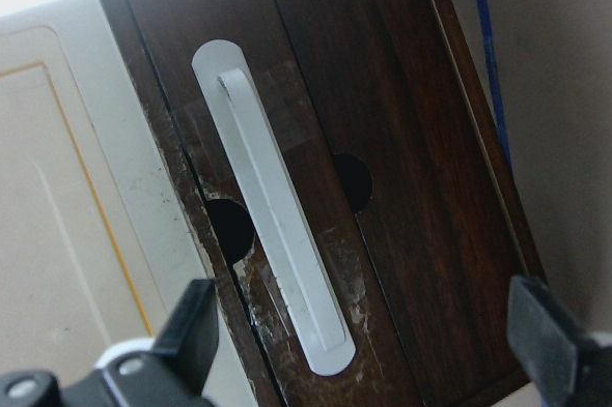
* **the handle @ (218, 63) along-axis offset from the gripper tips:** 0.129 m.
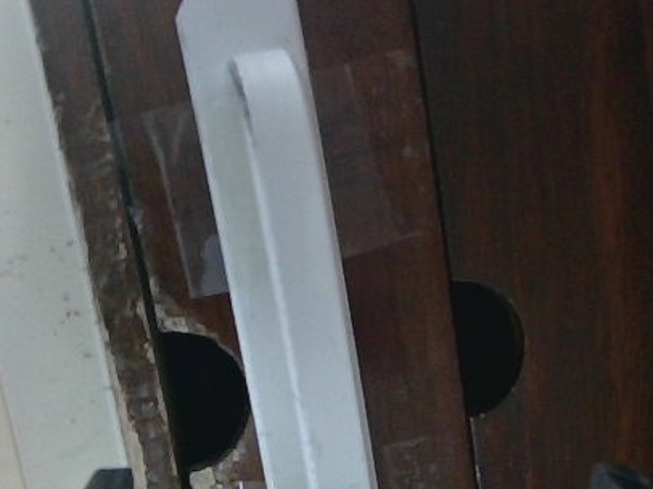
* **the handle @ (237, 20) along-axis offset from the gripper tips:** 0.040 m.
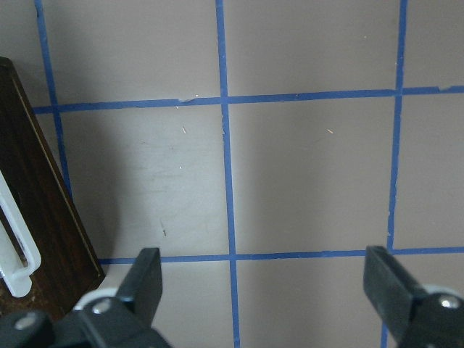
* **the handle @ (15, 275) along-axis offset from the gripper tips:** 0.161 m.
